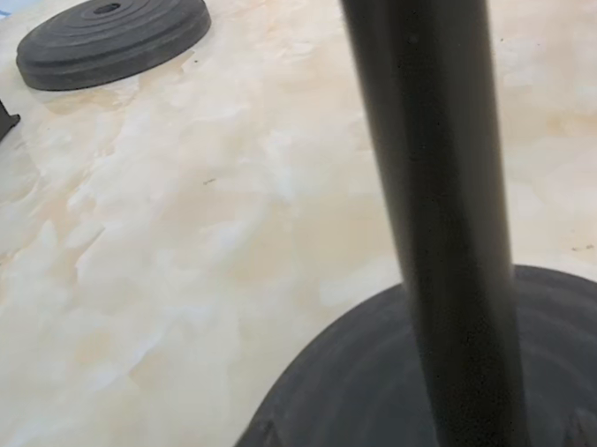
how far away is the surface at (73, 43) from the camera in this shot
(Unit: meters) 0.362 m
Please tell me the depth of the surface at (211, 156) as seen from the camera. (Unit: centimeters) 26.8 cm
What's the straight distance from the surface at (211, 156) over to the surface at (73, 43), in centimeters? 14.8 cm
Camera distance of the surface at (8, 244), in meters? 0.255 m
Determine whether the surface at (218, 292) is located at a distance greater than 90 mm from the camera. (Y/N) Y
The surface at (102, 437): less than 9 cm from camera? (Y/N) N
